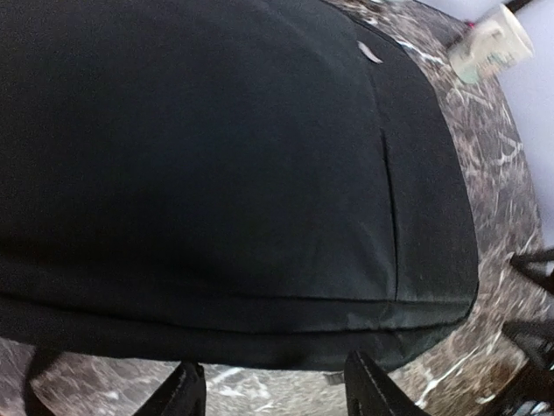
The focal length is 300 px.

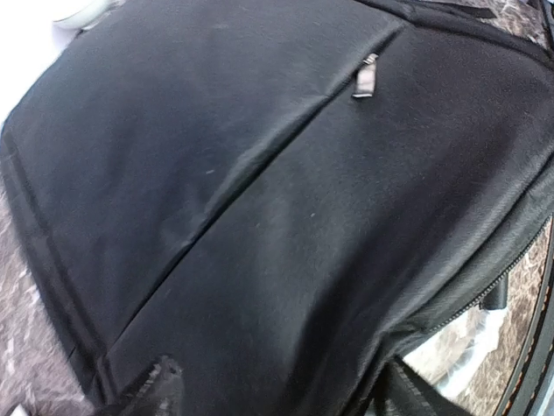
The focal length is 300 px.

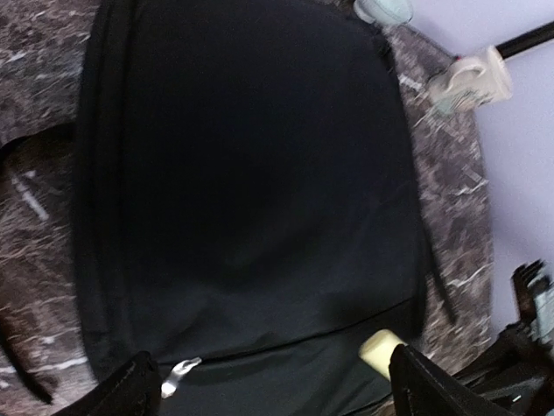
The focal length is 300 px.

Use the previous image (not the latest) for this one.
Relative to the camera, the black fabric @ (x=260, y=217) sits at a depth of 14.3 cm.
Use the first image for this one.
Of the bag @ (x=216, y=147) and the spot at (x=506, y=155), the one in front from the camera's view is the bag @ (x=216, y=147).
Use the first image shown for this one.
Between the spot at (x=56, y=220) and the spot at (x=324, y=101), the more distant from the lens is the spot at (x=324, y=101).
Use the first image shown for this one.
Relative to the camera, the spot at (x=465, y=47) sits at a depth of 37.1 cm.
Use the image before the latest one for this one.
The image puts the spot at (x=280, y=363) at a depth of 11.9 cm.
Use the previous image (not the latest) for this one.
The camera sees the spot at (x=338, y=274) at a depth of 11.3 cm.
